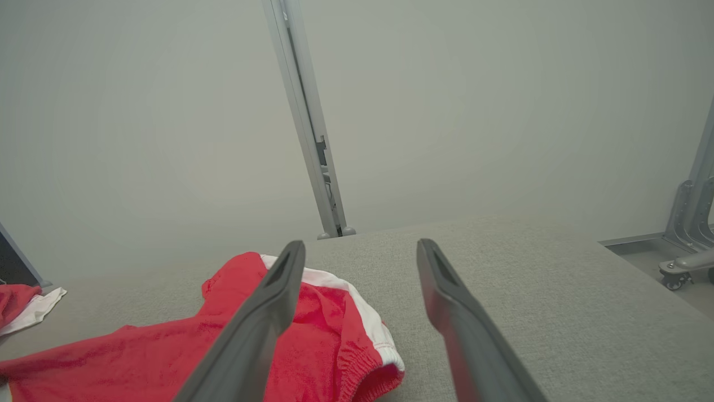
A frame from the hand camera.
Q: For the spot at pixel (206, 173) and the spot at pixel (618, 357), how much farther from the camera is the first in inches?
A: 20.7 inches.
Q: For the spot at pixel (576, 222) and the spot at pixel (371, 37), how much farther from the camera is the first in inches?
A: 7.1 inches.
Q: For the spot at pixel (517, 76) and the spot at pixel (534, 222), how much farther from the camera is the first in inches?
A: 8.3 inches.
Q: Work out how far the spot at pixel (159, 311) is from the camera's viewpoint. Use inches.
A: 13.9 inches.
